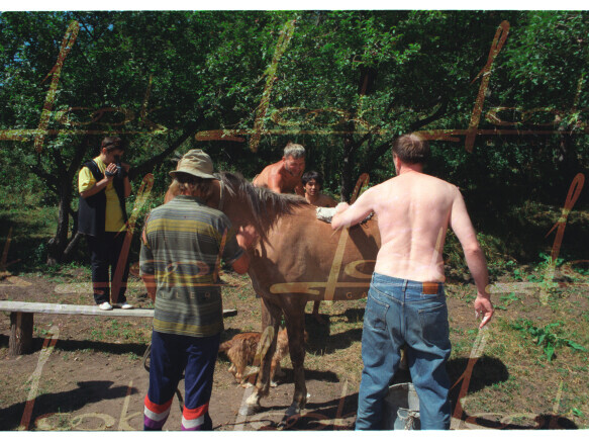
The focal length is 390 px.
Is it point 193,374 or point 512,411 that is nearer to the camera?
point 193,374

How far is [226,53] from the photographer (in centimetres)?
546

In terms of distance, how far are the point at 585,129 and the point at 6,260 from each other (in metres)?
9.07

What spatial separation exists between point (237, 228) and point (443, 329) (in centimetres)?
169

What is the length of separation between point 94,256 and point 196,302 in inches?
93.4

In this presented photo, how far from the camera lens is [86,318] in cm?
500

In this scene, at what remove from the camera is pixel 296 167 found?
406 cm

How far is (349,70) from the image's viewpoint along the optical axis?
5.28m

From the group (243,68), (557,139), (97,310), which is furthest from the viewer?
(557,139)

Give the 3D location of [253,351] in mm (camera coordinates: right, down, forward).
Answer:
(-417, 1305, 3866)

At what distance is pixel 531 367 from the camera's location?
4.03 meters

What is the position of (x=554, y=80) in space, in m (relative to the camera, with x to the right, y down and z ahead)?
(2.73, -1.48, 4.14)

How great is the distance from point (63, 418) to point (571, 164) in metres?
7.78

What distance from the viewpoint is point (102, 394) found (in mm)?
3411

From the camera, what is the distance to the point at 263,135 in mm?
6119

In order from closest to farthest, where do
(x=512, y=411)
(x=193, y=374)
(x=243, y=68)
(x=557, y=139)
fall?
(x=193, y=374)
(x=512, y=411)
(x=243, y=68)
(x=557, y=139)

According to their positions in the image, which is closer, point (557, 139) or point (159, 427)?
point (159, 427)

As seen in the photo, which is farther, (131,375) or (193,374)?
(131,375)

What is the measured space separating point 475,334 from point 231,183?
3.58 meters

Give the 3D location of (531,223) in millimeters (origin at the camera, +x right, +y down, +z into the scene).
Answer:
(4626, 40, 7660)

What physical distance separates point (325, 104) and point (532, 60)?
2399 mm

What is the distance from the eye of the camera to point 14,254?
7015mm

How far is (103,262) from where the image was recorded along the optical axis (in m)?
4.11
